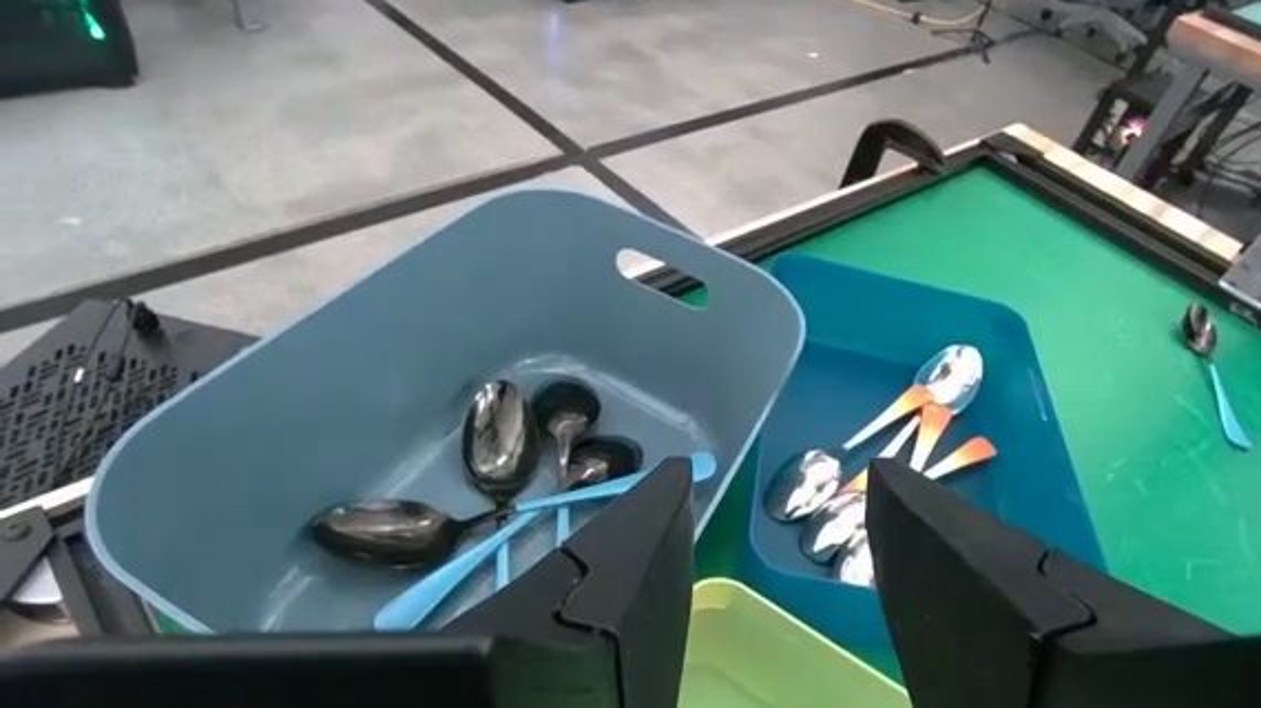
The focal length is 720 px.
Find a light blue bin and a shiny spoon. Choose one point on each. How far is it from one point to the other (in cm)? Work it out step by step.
Light blue bin: pixel (317, 425), depth ≈ 31.4 cm
Shiny spoon: pixel (498, 428), depth ≈ 38.9 cm
Offset in the image plane ≈ 5.8 cm
Depth offset = 38.9 − 31.4 = 7.5 cm
Total distance = √(offset in the image plane² + depth offset²) = √(5.8² + 7.5²) = 9.5 cm
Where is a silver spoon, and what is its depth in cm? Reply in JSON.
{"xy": [804, 487], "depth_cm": 42.9}
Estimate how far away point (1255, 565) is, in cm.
47.5
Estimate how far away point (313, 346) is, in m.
0.296
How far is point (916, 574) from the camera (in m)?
0.086
